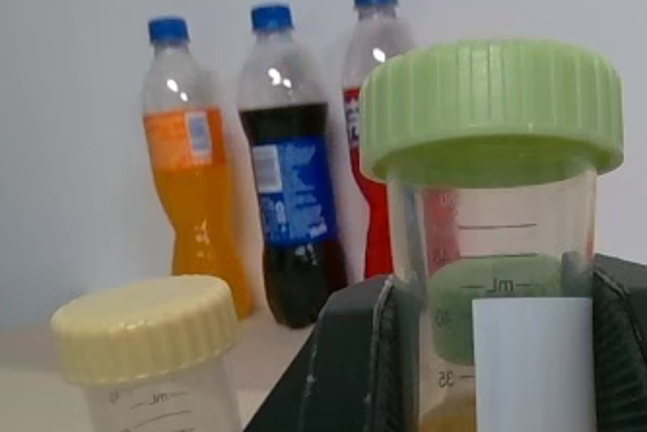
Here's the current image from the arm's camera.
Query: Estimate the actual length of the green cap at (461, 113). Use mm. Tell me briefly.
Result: The estimated length of the green cap at (461, 113) is 30 mm.
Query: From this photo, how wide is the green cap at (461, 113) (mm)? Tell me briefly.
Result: Edge to edge, the green cap at (461, 113) spans 16 mm.
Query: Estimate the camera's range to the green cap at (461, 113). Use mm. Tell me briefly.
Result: The estimated depth of the green cap at (461, 113) from the camera is 82 mm.
